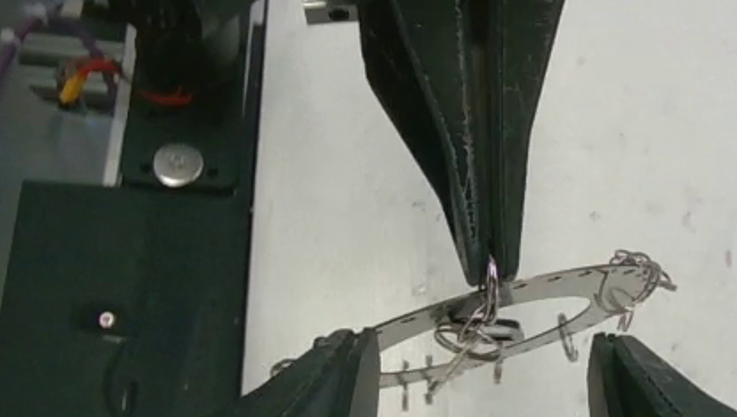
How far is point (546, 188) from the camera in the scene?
1.811 feet

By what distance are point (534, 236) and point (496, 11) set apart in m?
0.37

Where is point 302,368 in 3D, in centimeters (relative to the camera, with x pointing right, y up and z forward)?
(-1.0, -2.5, 12.0)

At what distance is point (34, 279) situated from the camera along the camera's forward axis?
47.8 centimetres

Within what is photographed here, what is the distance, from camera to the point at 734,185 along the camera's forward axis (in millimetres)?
576

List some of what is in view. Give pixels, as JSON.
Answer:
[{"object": "keyring", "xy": [558, 286]}, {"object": "tiny dark key", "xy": [495, 327]}]

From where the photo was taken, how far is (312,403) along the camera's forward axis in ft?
0.34

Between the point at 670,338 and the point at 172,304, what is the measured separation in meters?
0.33

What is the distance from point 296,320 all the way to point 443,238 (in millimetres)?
113

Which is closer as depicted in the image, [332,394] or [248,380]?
[332,394]

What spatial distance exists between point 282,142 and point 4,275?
0.18 metres

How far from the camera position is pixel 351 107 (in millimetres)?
560

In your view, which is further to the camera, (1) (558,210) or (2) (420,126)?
(1) (558,210)

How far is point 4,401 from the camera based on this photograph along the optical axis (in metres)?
0.45

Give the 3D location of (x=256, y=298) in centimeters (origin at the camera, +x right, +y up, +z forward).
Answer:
(-6.7, -5.7, 49.2)

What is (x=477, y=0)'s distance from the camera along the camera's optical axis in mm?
181

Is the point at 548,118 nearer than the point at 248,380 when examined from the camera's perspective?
No

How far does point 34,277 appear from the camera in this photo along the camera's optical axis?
47.8 centimetres
